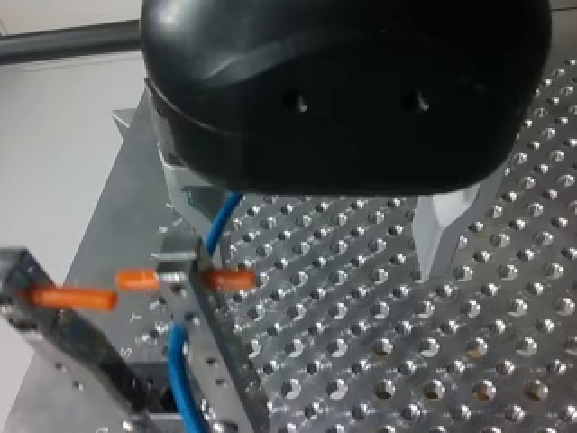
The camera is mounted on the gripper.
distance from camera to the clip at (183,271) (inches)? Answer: 2.9 inches
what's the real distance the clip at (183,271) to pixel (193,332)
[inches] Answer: 0.6 inches
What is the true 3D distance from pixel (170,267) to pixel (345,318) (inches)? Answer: 7.6 inches
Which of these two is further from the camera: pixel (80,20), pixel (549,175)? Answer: pixel (80,20)
